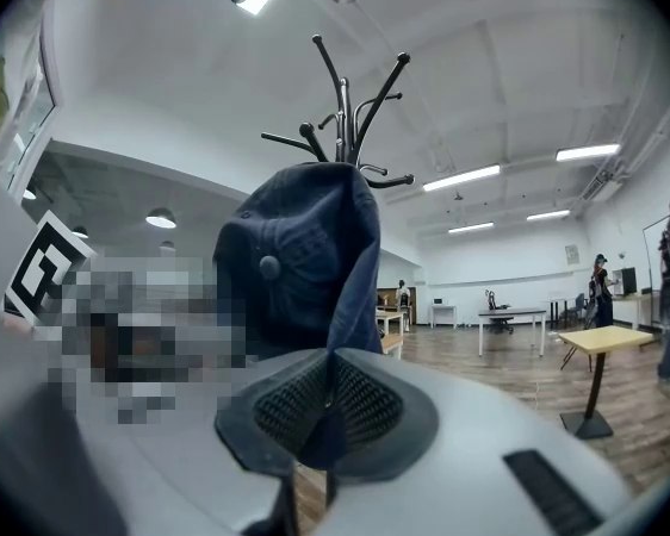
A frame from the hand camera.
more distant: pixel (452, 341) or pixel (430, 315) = pixel (430, 315)
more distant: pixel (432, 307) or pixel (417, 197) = pixel (432, 307)
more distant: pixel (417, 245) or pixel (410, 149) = pixel (417, 245)
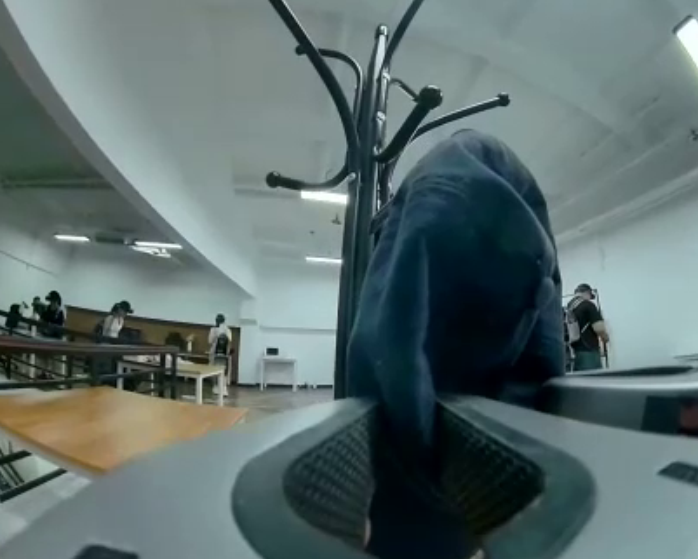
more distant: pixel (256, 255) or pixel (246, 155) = pixel (256, 255)
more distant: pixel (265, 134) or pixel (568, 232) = pixel (568, 232)
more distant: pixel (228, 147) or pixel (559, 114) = pixel (228, 147)
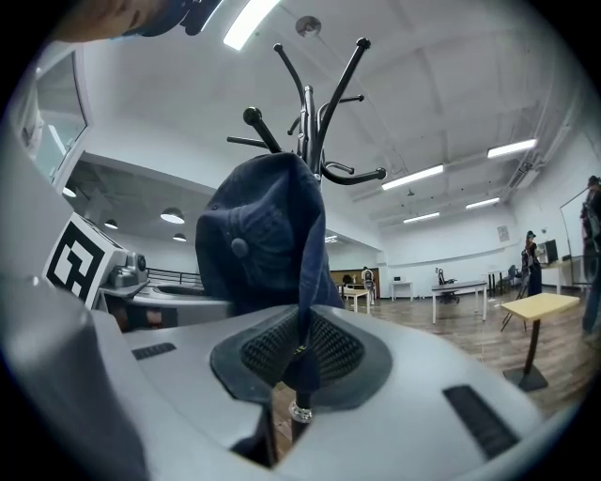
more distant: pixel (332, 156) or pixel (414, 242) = pixel (414, 242)
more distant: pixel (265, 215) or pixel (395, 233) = pixel (395, 233)
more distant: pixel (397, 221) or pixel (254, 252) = pixel (397, 221)
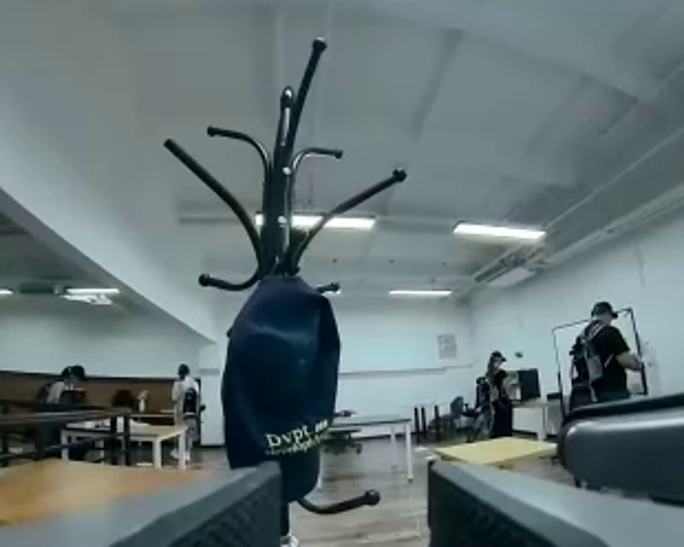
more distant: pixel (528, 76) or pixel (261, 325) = pixel (528, 76)
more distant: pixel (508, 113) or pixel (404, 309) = pixel (404, 309)
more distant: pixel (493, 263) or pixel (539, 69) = pixel (493, 263)
